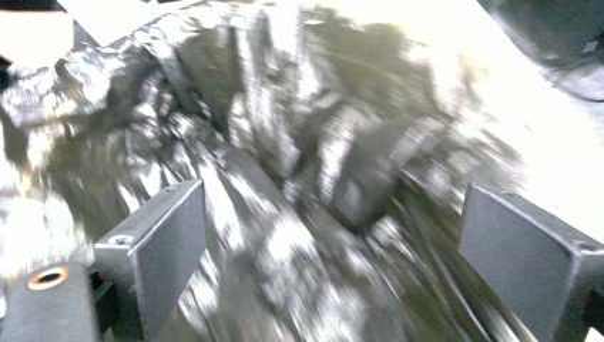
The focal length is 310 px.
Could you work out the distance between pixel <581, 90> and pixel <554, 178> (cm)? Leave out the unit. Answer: 141
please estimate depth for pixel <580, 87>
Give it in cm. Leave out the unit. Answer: 136
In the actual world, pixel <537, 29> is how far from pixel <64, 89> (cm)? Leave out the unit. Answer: 170
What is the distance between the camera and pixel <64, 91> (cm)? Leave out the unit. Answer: 32
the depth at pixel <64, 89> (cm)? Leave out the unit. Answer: 32
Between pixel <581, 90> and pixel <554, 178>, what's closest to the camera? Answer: pixel <554, 178>
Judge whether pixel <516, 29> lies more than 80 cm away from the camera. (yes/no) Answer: Yes
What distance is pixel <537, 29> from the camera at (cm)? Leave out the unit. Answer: 132
